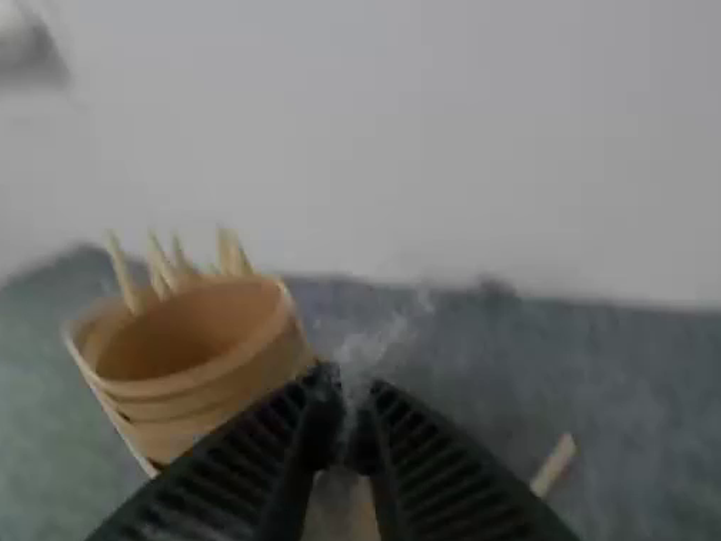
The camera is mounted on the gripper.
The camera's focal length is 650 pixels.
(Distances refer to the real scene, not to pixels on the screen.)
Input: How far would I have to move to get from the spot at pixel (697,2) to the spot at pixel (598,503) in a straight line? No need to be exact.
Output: about 285mm
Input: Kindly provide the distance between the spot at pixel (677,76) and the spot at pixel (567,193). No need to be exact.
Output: about 112mm
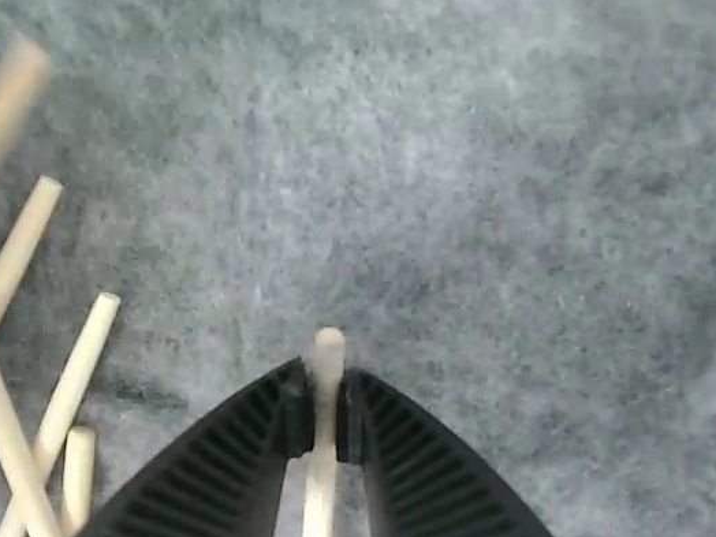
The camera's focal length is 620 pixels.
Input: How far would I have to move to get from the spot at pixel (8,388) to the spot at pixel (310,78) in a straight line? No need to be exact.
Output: about 96mm
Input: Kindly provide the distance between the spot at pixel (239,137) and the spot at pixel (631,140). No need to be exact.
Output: about 78mm
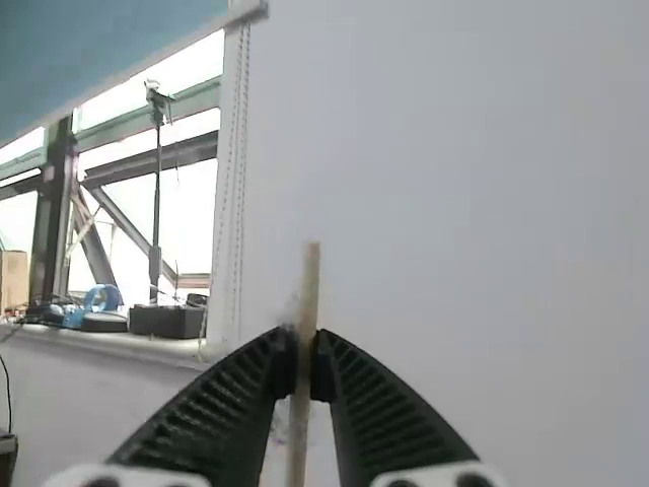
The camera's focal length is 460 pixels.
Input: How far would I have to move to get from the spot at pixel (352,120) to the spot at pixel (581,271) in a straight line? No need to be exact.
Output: about 301mm
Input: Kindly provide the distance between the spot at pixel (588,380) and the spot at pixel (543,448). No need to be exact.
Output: about 76mm
